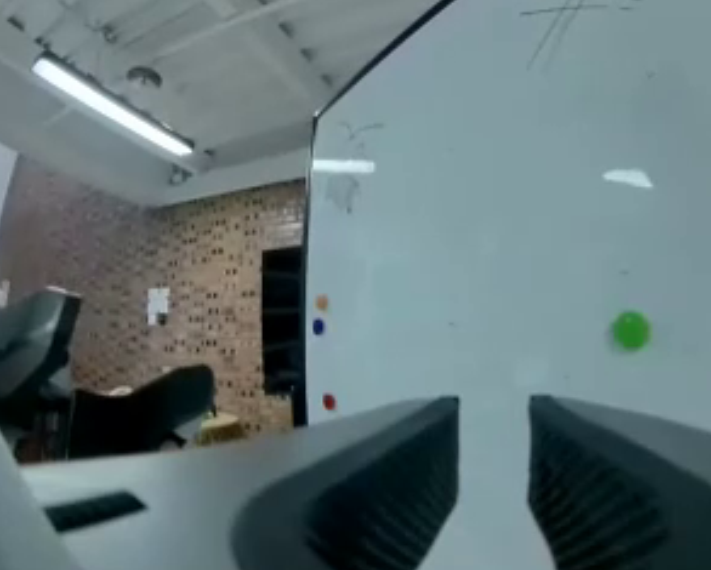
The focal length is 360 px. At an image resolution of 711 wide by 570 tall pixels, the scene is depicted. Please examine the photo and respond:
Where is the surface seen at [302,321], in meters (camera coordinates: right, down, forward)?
(-0.101, 0.068, 0.732)

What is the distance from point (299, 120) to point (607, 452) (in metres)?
3.15

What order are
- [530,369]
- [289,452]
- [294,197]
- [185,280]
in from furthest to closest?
1. [185,280]
2. [294,197]
3. [530,369]
4. [289,452]

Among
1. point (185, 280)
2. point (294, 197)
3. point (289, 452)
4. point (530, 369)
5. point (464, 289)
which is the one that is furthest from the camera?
point (185, 280)

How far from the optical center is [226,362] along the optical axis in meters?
3.04

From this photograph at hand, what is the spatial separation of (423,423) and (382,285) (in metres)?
0.41

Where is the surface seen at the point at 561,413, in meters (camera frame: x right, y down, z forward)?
(0.055, 0.039, 0.092)

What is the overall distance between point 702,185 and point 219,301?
10.693 feet

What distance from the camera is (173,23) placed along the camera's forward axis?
6.052 ft

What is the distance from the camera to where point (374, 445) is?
88 mm

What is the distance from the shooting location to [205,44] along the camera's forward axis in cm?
203.0

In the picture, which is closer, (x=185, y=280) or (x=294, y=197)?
(x=294, y=197)

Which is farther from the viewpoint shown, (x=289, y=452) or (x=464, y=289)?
(x=464, y=289)

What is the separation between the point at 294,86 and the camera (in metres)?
2.13

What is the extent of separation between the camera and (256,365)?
2.89 meters

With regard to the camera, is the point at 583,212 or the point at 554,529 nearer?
the point at 554,529

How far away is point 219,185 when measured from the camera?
10.971ft

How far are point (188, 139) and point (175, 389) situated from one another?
2.79 metres

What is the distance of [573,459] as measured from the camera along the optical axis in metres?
0.08

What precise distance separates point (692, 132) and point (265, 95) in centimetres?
284.4

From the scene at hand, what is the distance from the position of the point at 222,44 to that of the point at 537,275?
2.46 meters

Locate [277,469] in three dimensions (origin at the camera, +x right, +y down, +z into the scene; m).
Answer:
(-0.017, 0.037, 0.077)

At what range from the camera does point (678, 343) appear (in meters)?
0.19
